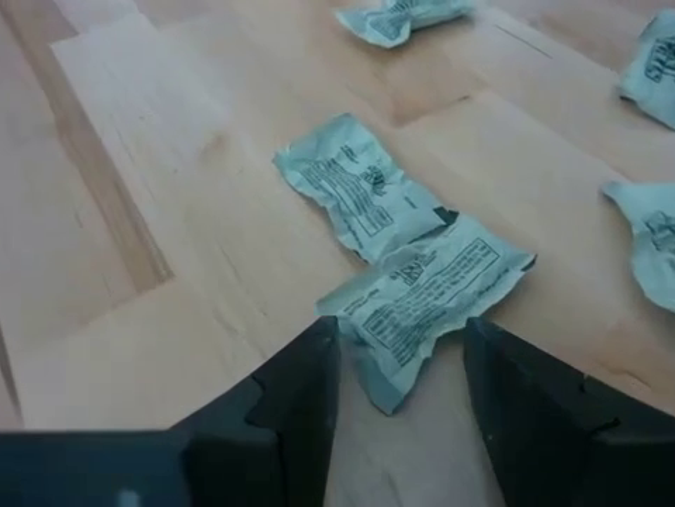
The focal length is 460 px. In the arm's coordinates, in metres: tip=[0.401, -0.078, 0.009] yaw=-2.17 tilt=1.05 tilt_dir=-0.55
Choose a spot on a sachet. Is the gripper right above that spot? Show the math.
Sachet: at (423, 299)
Going straight down, the gripper lands at: (404, 337)
Gap right in the picture ≈ 0.005 m
Gap up in the picture ≈ 0.008 m
Picture right, in the arm's axes = (cos(yaw), sin(yaw)) = (cos(-2.17), sin(-2.17)) = (-0.564, -0.826)
Picture up, in the arm's axes = (-sin(yaw), cos(yaw)) = (0.826, -0.564)
Move = gap right × picture right + gap up × picture up = 0.005 × (-0.564, -0.826) + 0.008 × (0.826, -0.564) = (0.004, -0.009) m
Goal = tip + move = (0.401, -0.078) + (0.004, -0.009) = (0.405, -0.087) m
Length of the move = √(0.004² + (-0.009)²) = 0.010 m
Lined up (within 0.02 m)? 0.010 < 0.02, so yes
